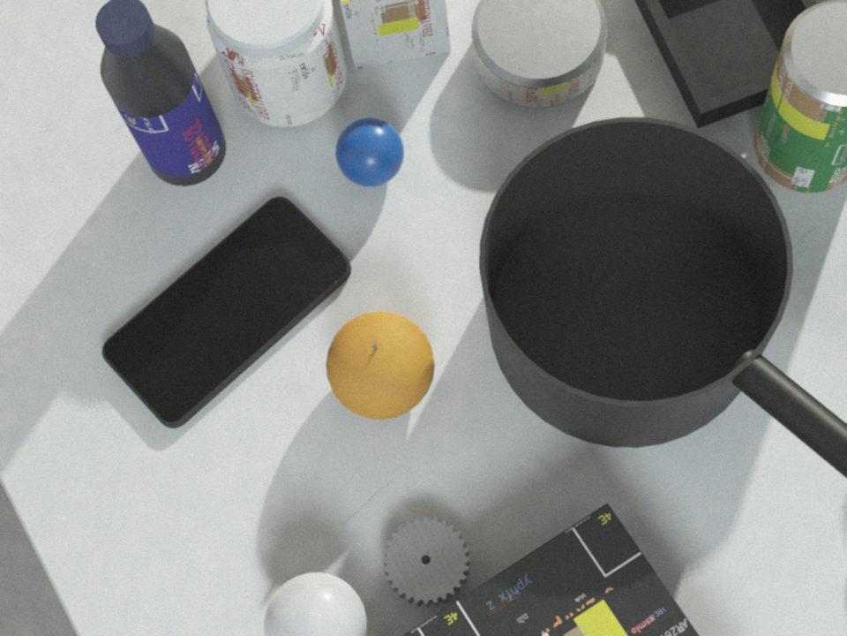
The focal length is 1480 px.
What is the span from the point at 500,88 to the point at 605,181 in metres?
0.093

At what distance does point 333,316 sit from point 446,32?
7.74 inches

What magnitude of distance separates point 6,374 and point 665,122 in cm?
42.6

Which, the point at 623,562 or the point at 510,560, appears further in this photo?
the point at 510,560

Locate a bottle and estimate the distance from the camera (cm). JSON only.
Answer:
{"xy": [159, 94], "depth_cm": 83.7}

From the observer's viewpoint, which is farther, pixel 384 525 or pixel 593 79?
pixel 593 79

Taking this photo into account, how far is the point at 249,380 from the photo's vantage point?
0.897 meters

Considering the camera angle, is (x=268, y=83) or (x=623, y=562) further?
(x=268, y=83)

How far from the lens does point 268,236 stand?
91.9cm

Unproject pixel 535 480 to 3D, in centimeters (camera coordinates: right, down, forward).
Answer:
(6.6, 9.5, 86.3)

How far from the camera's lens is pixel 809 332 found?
0.882 meters

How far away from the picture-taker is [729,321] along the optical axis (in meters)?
0.883

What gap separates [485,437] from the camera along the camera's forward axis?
0.874 m

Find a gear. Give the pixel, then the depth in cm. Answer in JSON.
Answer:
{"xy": [420, 549], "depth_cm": 83.9}

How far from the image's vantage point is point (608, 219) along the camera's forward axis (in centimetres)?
91.1

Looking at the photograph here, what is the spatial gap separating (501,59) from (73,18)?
296 mm

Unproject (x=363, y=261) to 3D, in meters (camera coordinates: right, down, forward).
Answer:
(-0.038, -0.035, 0.918)

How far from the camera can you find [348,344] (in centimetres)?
84.1

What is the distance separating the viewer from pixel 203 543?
86.5 centimetres
